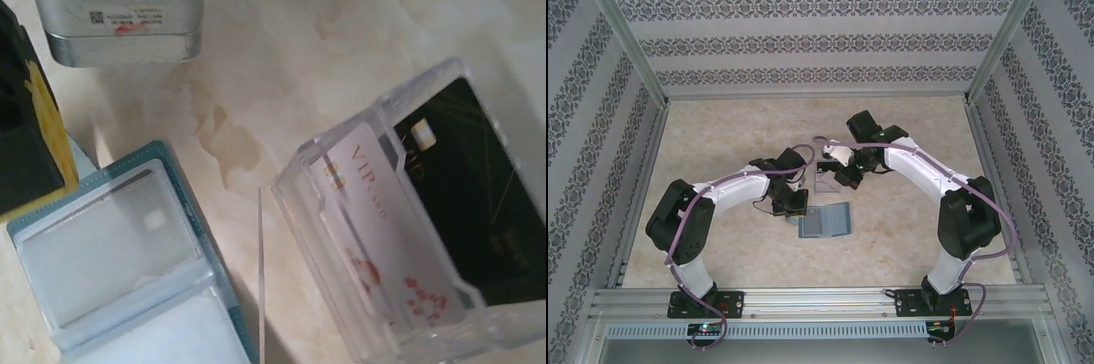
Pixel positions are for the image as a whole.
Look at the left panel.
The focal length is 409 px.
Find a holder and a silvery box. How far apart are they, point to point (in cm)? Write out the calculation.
Holder: pixel (127, 281), depth ≈ 21.4 cm
Silvery box: pixel (118, 22), depth ≈ 10.5 cm
Offset across the image ≈ 8.7 cm
Depth offset = 21.4 − 10.5 = 10.9 cm
Total distance = √(offset across the image² + depth offset²) = √(8.7² + 10.9²) = 13.9 cm
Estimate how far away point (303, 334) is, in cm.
21.0
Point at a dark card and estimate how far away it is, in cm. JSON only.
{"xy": [485, 214], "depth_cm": 15.1}
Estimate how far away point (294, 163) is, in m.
0.212
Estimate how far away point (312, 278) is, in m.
0.210
